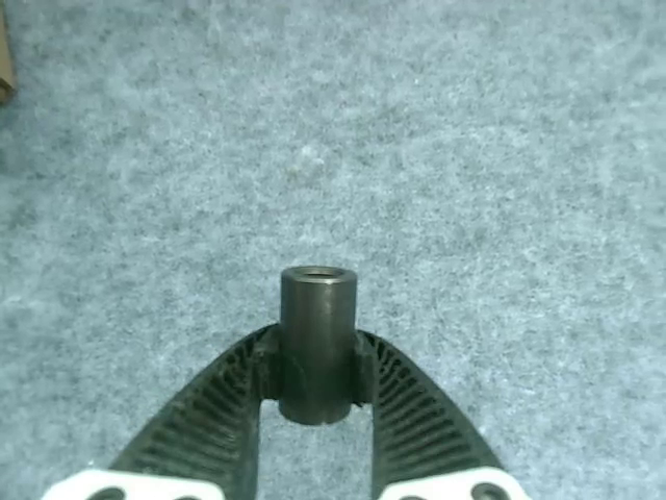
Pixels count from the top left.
The camera is separated from the sleeve at [318, 313] by 10 cm.
Between the spot at [468, 471] and the spot at [640, 61], the object deeper in the scene is the spot at [640, 61].
In camera coordinates, the spot at [337, 394] has a depth of 11 cm.
In camera coordinates, the spot at [628, 167] has a depth of 16 cm.
The distance from the camera to the spot at [467, 86] is 17 cm.
Seen from the camera, the spot at [226, 218] lies at a depth of 16 cm.
The vector from the sleeve at [318, 313] to the spot at [468, 471] has a length of 4 cm.
The distance of the spot at [226, 218] from the spot at [467, 86] is about 10 cm.
